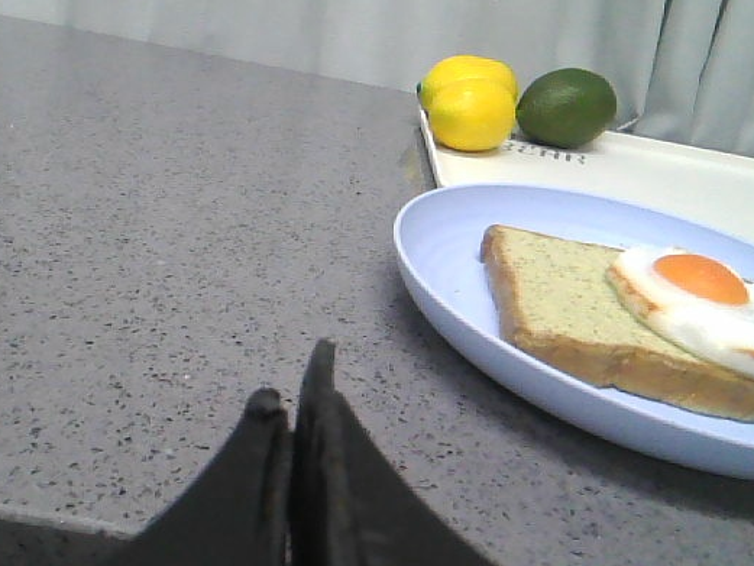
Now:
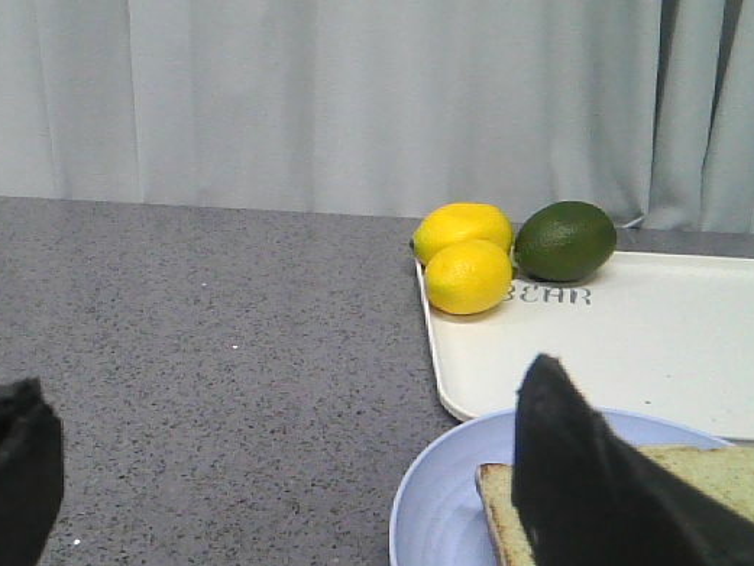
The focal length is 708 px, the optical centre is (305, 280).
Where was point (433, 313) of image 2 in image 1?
[433, 147]
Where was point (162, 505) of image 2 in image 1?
[163, 216]
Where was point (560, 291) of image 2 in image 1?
[556, 153]
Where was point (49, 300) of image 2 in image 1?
[50, 83]
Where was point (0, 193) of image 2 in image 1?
[1, 12]
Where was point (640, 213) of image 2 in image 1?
[635, 114]
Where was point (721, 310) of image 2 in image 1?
[707, 185]
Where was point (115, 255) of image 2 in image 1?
[117, 68]
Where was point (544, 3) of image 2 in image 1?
out of view
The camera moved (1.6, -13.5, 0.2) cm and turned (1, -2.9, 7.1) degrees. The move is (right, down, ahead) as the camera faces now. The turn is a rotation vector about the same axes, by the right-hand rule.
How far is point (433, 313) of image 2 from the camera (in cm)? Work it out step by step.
In image 1: (433, 147)
Lens distortion: small
With the camera's turn undone = (433, 147) rotated by (-1, 2.9, -7.1) degrees = (453, 141)
Shift in y = 141 - 313 = -172 px
Pixels from centre = 141 - 280 = -139 px
Depth = (focal length * move down - pixels from centre * move ahead) / shift = (708 * (-13.5) - (-139) * 0.2) / (-172) = (-9558 - (-27.8)) / (-172) = -9530.2 / (-172) = 55.4 cm
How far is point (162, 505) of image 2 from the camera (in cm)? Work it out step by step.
In image 1: (163, 216)
Lens distortion: small
With the camera's turn undone = (163, 216) rotated by (-1, 2.9, -7.1) degrees = (194, 245)
Shift in y = 245 - 505 = -260 px
Pixels from centre = 245 - 280 = -35 px
Depth = (focal length * move down - pixels from centre * move ahead) / shift = (708 * (-13.5) - (-35) * 0.2) / (-260) = (-9558 - (-7)) / (-260) = -9551 / (-260) = 36.7 cm
